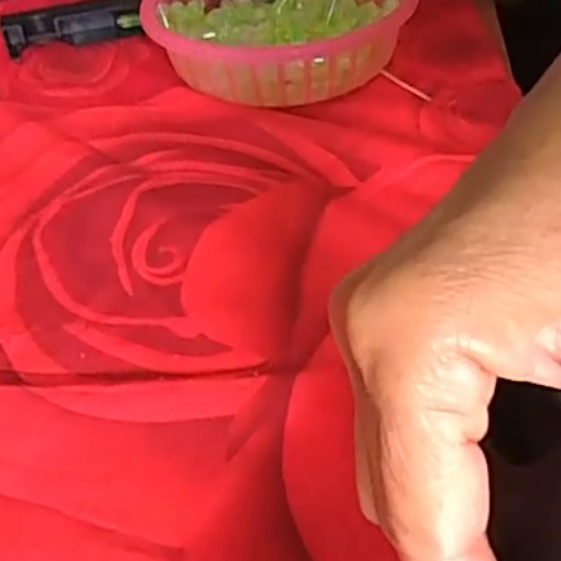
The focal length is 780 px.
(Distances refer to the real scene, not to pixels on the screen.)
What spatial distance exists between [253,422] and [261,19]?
281mm

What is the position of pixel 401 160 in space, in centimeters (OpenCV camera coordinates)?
(6.5, -6.4, 40.8)

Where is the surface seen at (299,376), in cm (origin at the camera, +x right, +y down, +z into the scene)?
(0.7, 3.6, 30.2)

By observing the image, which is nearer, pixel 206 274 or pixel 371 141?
pixel 206 274

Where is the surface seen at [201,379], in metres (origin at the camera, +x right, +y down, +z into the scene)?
(-0.031, 0.038, 0.311)

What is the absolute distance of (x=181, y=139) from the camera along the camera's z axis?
0.447 meters

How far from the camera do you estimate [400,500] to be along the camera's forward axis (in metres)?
0.157

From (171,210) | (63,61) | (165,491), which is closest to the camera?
(165,491)

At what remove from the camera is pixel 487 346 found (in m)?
0.150

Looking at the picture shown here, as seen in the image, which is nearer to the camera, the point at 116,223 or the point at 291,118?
the point at 116,223

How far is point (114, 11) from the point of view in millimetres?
551

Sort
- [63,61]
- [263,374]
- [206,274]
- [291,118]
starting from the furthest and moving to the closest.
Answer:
[63,61]
[291,118]
[206,274]
[263,374]

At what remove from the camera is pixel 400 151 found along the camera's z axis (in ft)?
1.352

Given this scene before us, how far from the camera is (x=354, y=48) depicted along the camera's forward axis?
430mm

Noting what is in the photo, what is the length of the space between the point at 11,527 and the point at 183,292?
12.1cm

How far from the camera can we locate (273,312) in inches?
13.36

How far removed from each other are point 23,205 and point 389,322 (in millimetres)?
308

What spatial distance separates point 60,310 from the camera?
0.347 metres

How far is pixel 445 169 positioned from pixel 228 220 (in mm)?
115

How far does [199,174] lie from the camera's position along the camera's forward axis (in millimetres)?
418

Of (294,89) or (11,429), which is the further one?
(294,89)

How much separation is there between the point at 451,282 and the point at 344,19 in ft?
1.181

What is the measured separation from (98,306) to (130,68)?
0.220 metres
